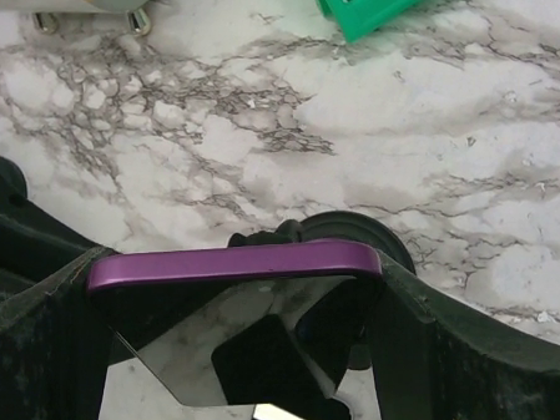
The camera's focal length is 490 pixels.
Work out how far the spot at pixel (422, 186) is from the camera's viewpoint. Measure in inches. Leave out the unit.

14.8

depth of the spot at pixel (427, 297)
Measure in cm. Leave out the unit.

10.3

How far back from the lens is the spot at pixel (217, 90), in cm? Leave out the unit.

44.8

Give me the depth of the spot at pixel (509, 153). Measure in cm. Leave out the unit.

36.3

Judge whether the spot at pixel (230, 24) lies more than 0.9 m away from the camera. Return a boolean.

false

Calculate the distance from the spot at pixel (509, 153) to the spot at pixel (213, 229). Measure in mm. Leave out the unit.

237

